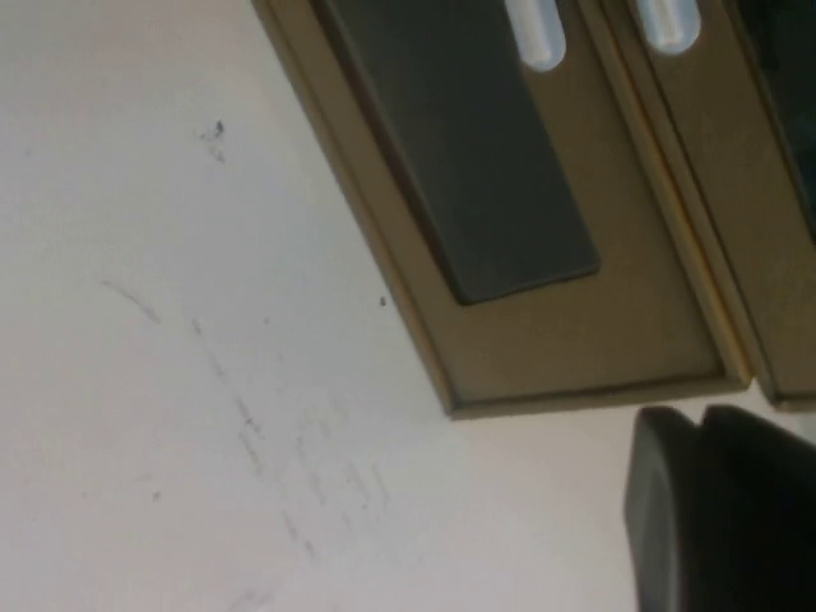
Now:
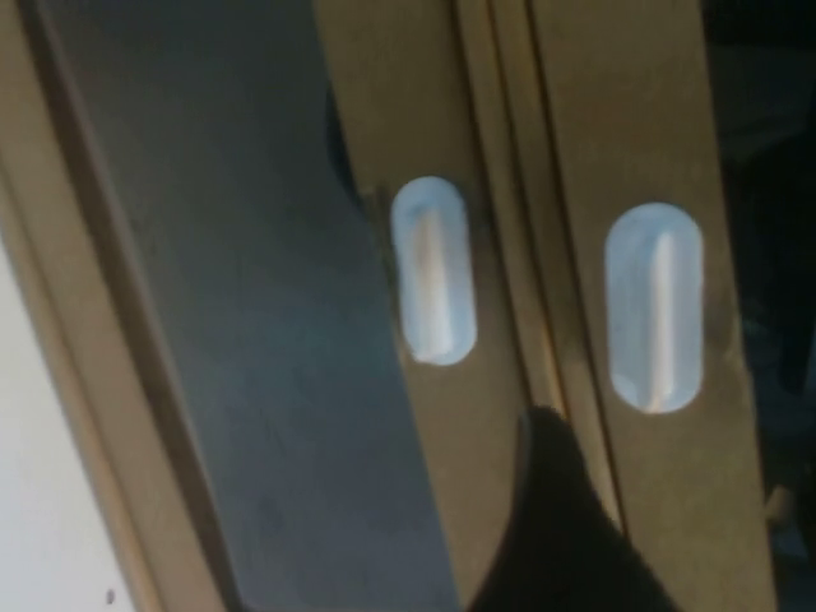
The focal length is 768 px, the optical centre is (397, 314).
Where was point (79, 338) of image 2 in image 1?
[333, 144]
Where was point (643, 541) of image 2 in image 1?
on the gripper
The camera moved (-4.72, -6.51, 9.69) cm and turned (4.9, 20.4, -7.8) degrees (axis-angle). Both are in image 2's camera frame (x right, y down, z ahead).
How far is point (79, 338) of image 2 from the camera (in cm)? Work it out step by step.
In image 1: (333, 144)
Lens distortion: small
Without the rotation = (333, 144) rotated by (-4.9, -20.4, 7.8) degrees = (63, 172)
Shift in y = 172 - 338 = -166 px
Pixels from centre = 172 - 314 = -142 px
Depth = (focal length * move down - pixels from centre * move ahead) / shift = (768 * (-6.51) - (-142) * 9.69) / (-166) = (-4999.68 - (-1375.98)) / (-166) = -3623.7 / (-166) = 21.8 cm
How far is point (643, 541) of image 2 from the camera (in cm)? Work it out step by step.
In image 1: it moves with the camera, so can't triangulate
Depth: about 6.2 cm
